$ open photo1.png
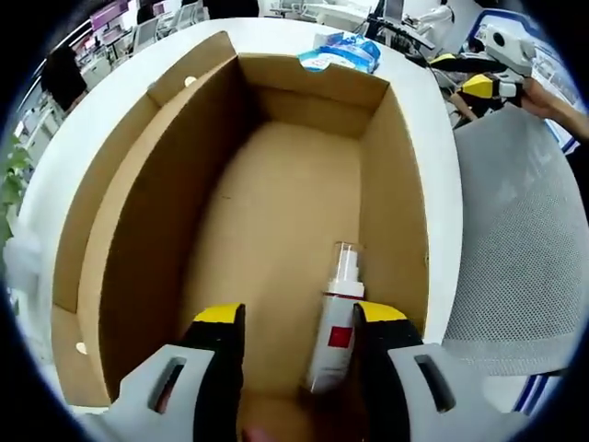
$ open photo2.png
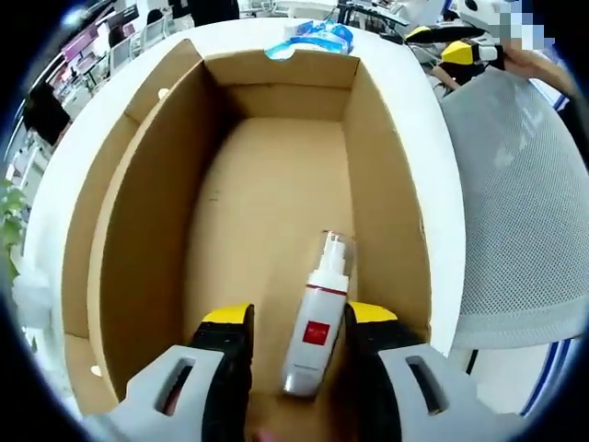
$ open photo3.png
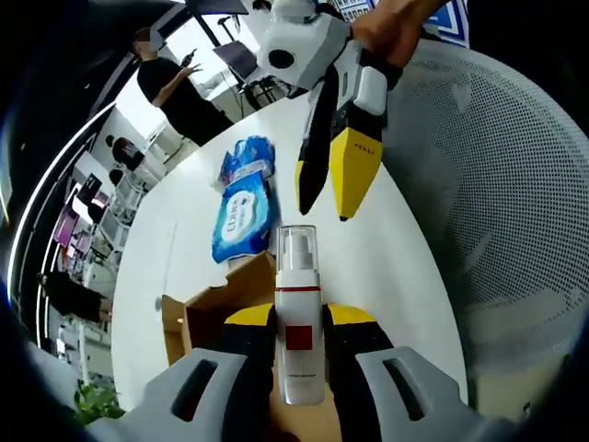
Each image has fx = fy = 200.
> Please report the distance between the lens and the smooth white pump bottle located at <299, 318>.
Roughly 102 mm
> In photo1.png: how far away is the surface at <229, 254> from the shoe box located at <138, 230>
Roughly 81 mm
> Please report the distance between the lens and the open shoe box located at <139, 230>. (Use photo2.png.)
Roughly 92 mm
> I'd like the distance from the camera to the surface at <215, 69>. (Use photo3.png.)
Roughly 3186 mm
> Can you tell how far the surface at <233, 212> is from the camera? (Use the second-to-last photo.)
Roughly 163 mm
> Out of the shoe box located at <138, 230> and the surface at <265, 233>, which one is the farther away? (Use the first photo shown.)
The surface at <265, 233>
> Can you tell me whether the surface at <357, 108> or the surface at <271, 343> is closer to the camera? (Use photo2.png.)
The surface at <271, 343>
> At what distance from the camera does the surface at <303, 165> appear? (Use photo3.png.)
Roughly 163 mm
